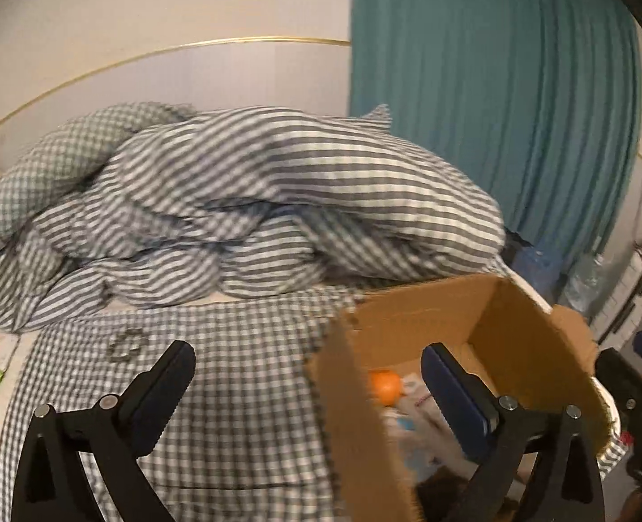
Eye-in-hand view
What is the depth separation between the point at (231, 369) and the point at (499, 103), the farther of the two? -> 101.5 cm farther.
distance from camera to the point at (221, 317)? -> Somewhere near 45.1 cm.
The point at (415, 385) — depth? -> I'd say 34.0 cm.
